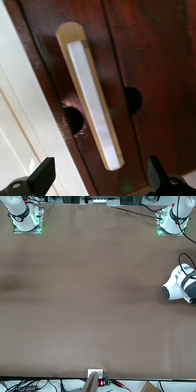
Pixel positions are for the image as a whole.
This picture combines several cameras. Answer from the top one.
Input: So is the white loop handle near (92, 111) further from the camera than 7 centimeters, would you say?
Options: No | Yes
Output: Yes
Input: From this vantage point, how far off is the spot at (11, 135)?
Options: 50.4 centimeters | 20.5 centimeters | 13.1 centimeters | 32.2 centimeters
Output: 20.5 centimeters
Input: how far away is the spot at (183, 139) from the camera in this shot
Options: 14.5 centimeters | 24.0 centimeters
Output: 24.0 centimeters
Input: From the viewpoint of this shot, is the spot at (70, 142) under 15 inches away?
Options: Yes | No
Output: Yes
